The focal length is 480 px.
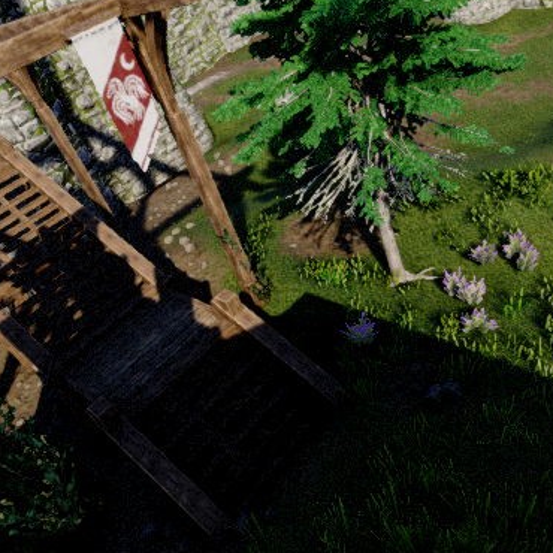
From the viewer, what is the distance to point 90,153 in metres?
19.8

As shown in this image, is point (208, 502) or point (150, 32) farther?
point (150, 32)

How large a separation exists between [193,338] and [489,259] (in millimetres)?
6957

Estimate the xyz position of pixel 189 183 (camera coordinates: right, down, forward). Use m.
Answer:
(-3.48, -3.62, 19.71)

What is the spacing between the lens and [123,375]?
30.3 ft

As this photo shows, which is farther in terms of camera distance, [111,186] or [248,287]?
[111,186]

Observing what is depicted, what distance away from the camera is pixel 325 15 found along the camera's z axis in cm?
685

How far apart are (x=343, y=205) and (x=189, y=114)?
35.1ft

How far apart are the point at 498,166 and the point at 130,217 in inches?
503

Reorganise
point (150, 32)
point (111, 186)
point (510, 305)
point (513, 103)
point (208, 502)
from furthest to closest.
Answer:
point (111, 186) > point (513, 103) > point (510, 305) > point (150, 32) > point (208, 502)

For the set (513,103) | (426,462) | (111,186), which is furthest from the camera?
(111,186)

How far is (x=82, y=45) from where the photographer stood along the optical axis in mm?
7268

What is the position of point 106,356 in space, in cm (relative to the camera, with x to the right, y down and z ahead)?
(-351, 170, 987)

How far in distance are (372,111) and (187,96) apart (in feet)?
49.6

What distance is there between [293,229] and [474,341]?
7125 millimetres

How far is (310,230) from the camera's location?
14.3 metres

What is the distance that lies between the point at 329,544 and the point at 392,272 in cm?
703

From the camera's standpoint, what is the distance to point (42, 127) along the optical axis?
16.7 m

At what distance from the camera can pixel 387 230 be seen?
35.3 ft

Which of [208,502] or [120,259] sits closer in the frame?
[208,502]

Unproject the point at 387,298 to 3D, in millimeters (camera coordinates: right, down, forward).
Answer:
(2566, 544, 10958)

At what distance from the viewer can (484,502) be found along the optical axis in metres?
5.76

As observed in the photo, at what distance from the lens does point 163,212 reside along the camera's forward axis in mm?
18132
